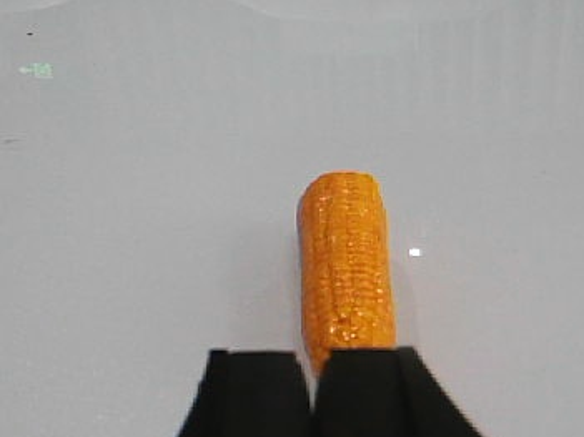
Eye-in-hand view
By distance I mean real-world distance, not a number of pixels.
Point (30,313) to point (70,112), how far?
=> Approx. 23.2 cm.
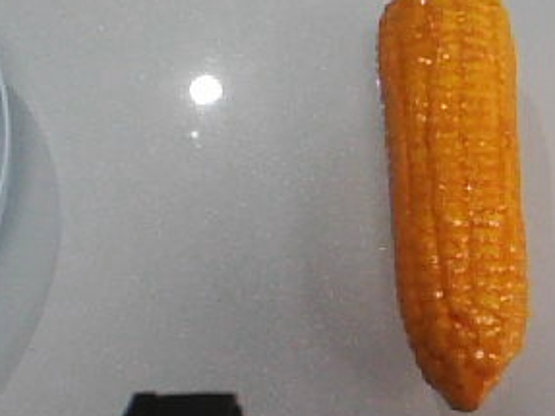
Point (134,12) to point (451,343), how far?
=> Approx. 17.9 cm.
